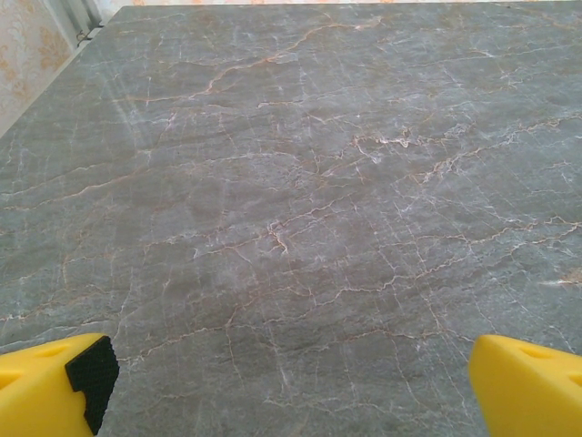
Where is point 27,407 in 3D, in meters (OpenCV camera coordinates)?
(-0.048, 0.034, 0.065)

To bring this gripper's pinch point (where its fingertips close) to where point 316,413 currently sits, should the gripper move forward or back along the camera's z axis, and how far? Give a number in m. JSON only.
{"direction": "forward", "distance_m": 0.050}

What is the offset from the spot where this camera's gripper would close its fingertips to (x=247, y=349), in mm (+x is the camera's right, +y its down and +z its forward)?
(-19, 24, 67)

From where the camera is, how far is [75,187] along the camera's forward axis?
232 millimetres

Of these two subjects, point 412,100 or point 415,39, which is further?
point 415,39

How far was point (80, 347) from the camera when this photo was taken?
82 mm

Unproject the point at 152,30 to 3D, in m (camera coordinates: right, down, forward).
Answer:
(-0.138, -0.194, 0.364)

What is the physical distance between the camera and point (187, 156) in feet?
0.795

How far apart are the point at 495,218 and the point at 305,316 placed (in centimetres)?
11.8

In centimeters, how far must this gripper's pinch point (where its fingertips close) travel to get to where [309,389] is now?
6.7

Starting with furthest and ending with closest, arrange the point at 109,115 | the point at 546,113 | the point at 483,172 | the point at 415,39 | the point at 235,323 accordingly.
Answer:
the point at 415,39 > the point at 109,115 > the point at 546,113 > the point at 483,172 > the point at 235,323

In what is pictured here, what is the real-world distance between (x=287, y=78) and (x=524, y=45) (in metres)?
0.203

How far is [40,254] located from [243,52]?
0.234 metres

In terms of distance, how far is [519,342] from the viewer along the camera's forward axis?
84mm

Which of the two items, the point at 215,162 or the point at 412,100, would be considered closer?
the point at 215,162

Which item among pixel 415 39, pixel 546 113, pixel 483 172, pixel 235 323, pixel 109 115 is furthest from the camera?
pixel 415 39

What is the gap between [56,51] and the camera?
40.4 centimetres

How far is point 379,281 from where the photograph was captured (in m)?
0.177

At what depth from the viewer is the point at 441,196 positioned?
0.678ft

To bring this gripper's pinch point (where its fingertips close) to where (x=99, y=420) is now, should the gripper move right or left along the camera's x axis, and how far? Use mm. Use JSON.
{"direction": "left", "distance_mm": 48}

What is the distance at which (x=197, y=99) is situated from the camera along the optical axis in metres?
0.282

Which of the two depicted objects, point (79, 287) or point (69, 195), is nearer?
point (79, 287)

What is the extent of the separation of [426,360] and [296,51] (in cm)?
27.3

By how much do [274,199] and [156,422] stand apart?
0.412ft

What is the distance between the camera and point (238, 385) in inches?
5.98

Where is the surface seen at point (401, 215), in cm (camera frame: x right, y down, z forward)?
(6.4, -0.2, 20.0)

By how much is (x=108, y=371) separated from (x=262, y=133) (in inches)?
7.50
